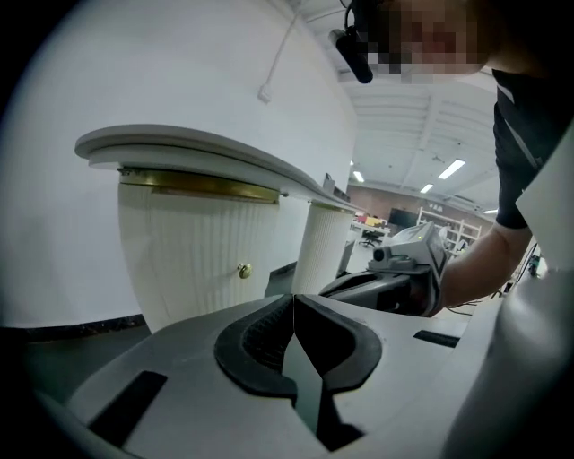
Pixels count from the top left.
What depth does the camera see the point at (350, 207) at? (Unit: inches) 24.5
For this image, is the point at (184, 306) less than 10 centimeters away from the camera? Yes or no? no
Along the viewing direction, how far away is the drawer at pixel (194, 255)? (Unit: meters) 0.161
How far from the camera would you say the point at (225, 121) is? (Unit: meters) 0.520
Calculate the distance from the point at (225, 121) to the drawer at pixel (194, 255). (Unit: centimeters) 69.2
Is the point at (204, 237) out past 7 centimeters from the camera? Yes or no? yes
